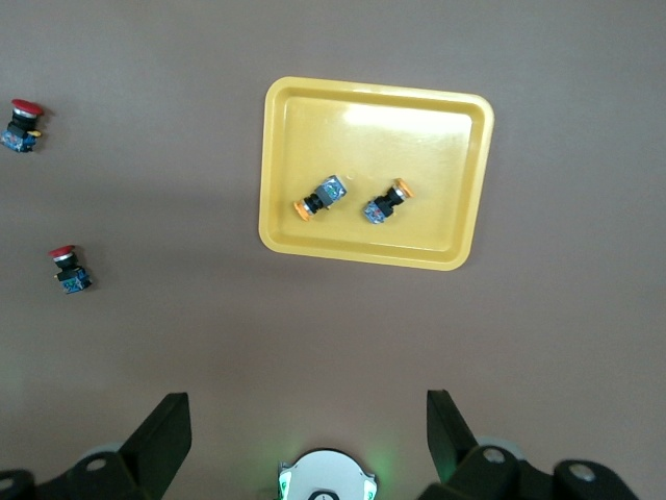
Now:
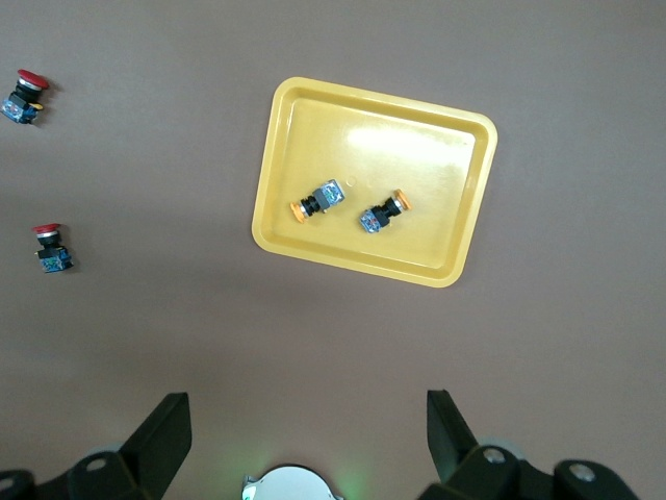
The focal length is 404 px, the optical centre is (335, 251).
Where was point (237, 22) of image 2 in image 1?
[220, 26]
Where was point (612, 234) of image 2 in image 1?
[616, 201]
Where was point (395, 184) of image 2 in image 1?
[396, 173]
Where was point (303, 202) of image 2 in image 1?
[306, 201]
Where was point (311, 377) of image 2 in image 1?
[332, 366]
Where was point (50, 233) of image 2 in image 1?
[66, 256]
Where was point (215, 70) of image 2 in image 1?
[204, 77]
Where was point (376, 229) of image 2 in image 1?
[380, 220]
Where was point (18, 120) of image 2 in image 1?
[19, 149]
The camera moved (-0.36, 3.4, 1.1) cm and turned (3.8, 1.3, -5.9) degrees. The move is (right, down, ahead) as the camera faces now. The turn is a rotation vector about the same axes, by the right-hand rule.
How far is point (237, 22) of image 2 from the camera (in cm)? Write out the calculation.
Same point in image 1: (220, 26)
Lens distortion: small
Corrected for the turn = (220, 26) rotated by (-3.8, -1.3, 5.9) degrees = (236, 48)
Shift in y = 48 - 22 = 26 px
Pixels from centre = 48 - 251 = -203 px
Depth = (focal length × move down - pixels from centre × move ahead) / shift = (404 × 3.4 - (-203) × 1.1) / 26 = (1373.6 - (-223.3)) / 26 = 1596.9 / 26 = 61.4 cm
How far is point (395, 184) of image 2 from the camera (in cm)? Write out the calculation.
Same point in image 1: (396, 173)
Lens distortion: small
Corrected for the turn = (396, 173) rotated by (-3.8, -1.3, 5.9) degrees = (392, 207)
Shift in y = 207 - 184 = 23 px
Pixels from centre = 207 - 251 = -44 px
Depth = (focal length × move down - pixels from centre × move ahead) / shift = (404 × 3.4 - (-44) × 1.1) / 23 = (1373.6 - (-48.4)) / 23 = 1422 / 23 = 61.8 cm
